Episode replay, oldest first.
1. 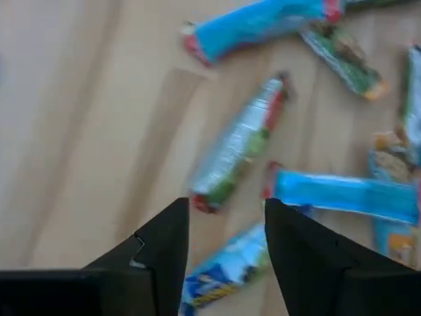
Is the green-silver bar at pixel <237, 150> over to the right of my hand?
yes
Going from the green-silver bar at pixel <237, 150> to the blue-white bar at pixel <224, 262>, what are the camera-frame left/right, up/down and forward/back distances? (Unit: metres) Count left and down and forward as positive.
(0.010, 0.084, -0.006)
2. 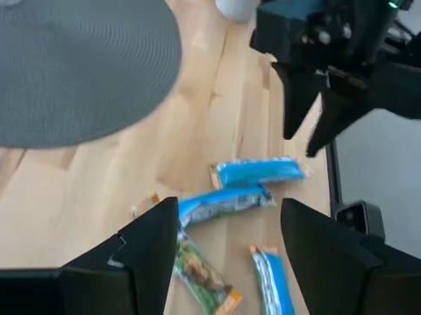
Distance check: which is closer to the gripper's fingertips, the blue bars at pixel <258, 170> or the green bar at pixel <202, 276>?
green bar
